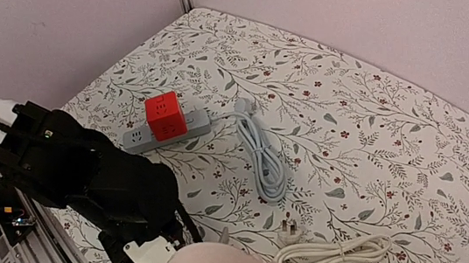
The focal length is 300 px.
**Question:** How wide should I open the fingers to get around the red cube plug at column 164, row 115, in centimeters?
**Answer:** 6.1 cm

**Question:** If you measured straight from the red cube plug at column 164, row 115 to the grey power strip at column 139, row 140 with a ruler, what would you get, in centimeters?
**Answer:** 10.4 cm

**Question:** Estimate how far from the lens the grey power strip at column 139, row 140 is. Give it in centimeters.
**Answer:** 58.5 cm

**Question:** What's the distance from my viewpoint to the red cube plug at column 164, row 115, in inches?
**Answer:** 20.2 in

